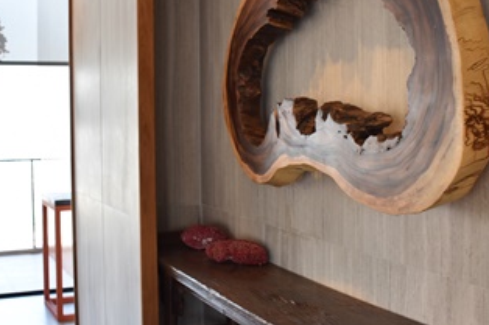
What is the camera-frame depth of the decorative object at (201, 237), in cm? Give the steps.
Edge pixels: (183, 243), (222, 226)
True span parallel to the image plane: about 19.7 cm
Span in the image = sqrt((222 - 183)^2 + (243 - 226)^2) = 43 px
Focal length: about 700 px
Depth = focal length * true span / span in the image = 700 * 19.7 / 43 = 320.7 cm
